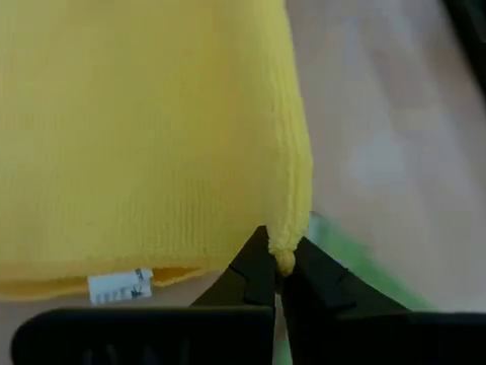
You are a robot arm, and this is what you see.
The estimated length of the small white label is 21 mm.
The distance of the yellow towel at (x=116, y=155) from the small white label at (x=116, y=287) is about 53 mm.
